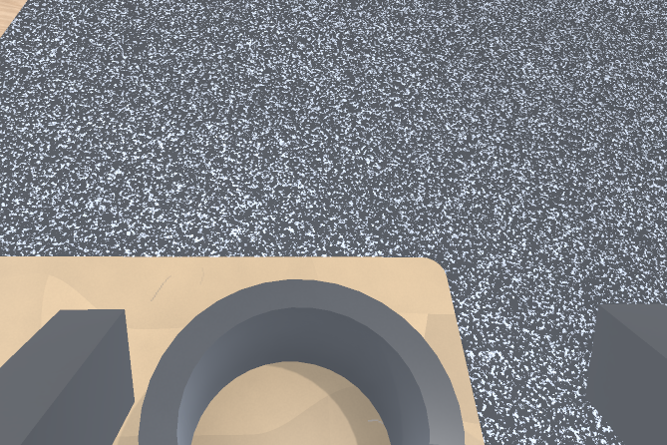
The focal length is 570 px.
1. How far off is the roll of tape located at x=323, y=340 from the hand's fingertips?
Around 4.0 inches
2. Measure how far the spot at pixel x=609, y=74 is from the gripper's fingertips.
Around 13.1 inches
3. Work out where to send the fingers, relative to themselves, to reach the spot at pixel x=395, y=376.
0.8 inches right; 1.8 inches down; 2.9 inches forward
